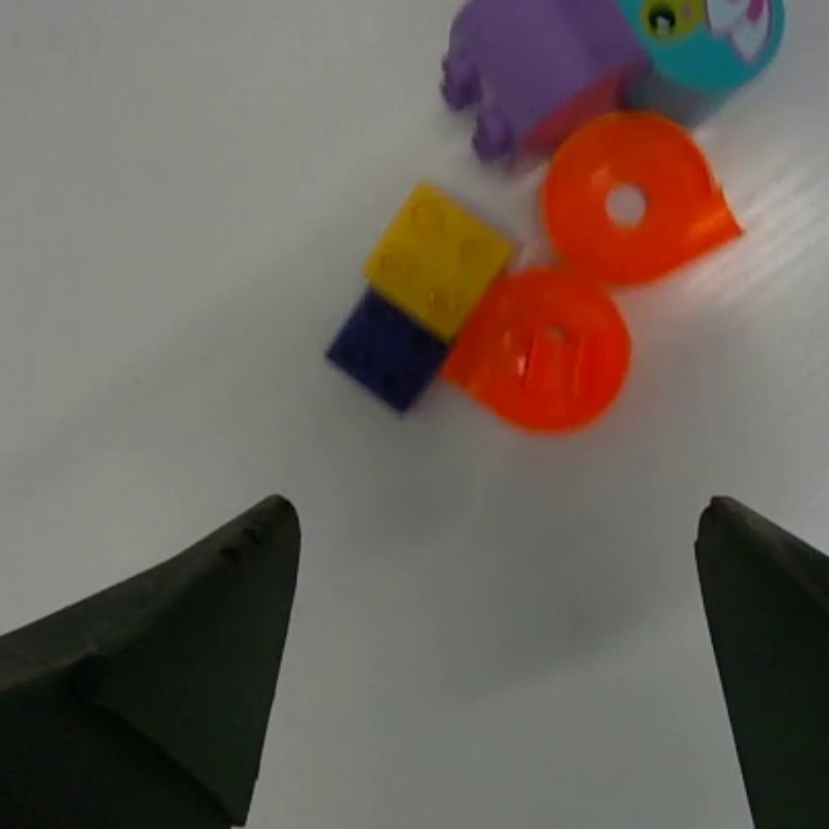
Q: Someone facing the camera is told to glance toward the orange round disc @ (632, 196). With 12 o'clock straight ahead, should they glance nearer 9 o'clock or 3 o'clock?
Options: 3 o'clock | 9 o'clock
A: 9 o'clock
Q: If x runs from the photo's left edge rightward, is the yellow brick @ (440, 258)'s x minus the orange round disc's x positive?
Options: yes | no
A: no
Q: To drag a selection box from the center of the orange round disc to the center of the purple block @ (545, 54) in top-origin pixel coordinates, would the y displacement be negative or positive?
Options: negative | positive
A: negative
